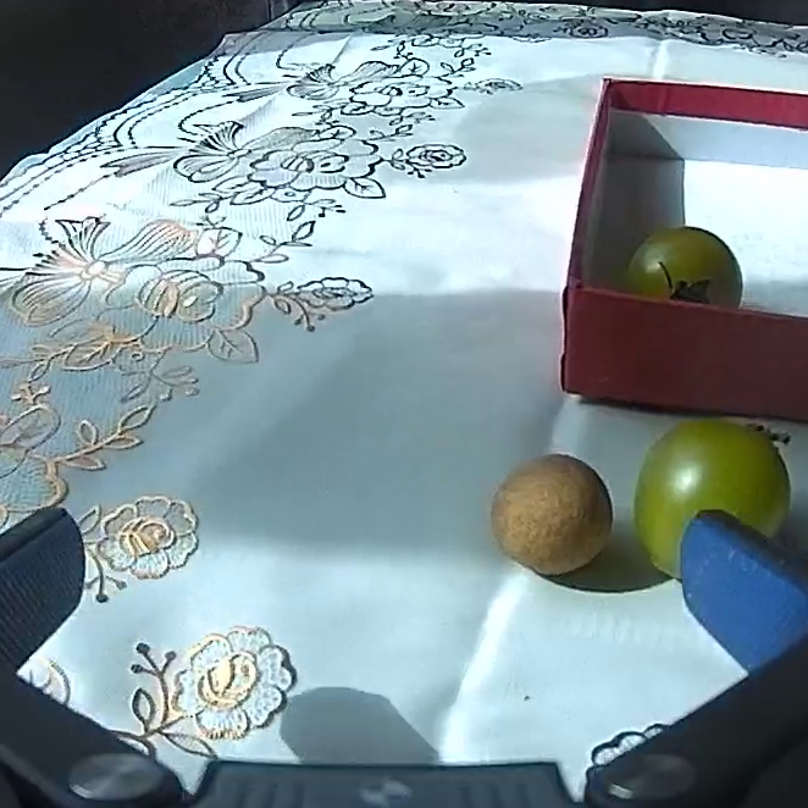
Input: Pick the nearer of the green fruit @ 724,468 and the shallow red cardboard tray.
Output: The green fruit
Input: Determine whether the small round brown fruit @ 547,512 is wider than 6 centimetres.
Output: No
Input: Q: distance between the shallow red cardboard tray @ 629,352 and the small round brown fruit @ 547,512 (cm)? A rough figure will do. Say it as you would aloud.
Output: Six centimetres
